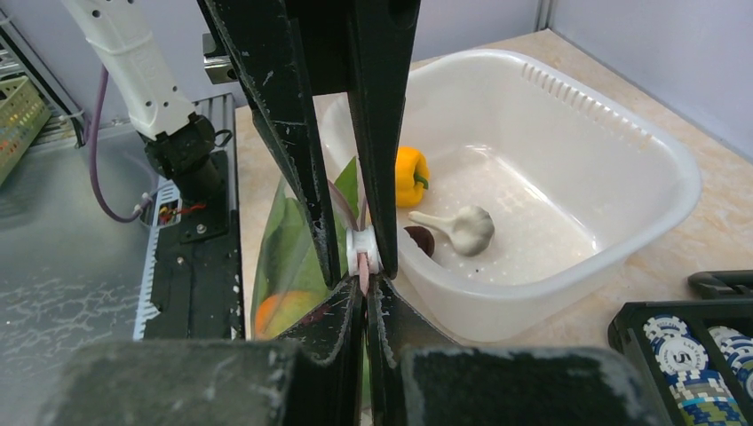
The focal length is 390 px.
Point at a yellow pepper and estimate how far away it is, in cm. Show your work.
Location: (411, 169)
Edges: (412, 147), (412, 206)
Apparent size = 206 − 147 = 59 px
True size ≈ 7.8 cm
Distance from the camera = focal length × true size / apparent size = 390 × 7.8 / 59 = 51.6 cm
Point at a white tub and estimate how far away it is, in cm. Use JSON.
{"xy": [582, 177], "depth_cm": 45.9}
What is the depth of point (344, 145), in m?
0.408
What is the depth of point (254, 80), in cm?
9.5
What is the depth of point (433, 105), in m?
0.546
